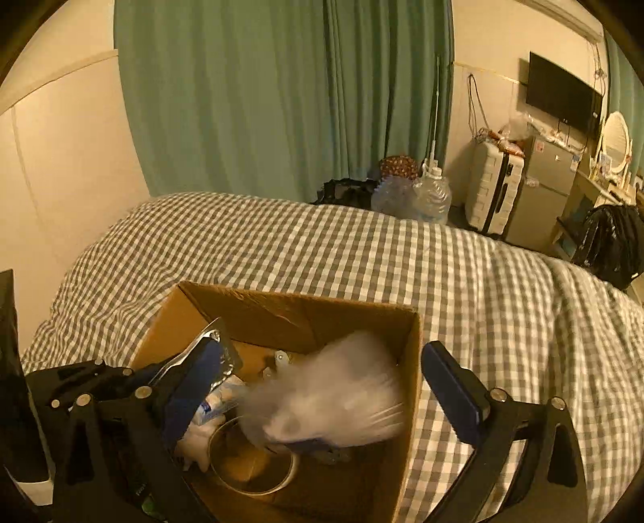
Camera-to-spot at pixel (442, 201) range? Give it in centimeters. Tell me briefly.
Somewhere near 122.8 cm.
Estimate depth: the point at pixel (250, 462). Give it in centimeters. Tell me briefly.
The depth is 17.5 cm.
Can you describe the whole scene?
An open cardboard box holding plastic-wrapped and other small items sits on a bed with a black-and-white checkered cover, with black gripper jaws on either side in the foreground. Behind the bed are green curtains, a large clear plastic bottle and a white suitcase standing next to a small grey fridge. A flat screen is mounted on the wall, and an oval mirror stands on a table at the right.
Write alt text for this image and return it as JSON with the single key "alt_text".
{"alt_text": "Black gripper jaws around an open cardboard box on a checkered bedspread in a bedroom"}
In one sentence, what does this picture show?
A dark gripper is positioned over an open cardboard box of assorted items, including something in clear plastic, on a bed with a checkered cover.
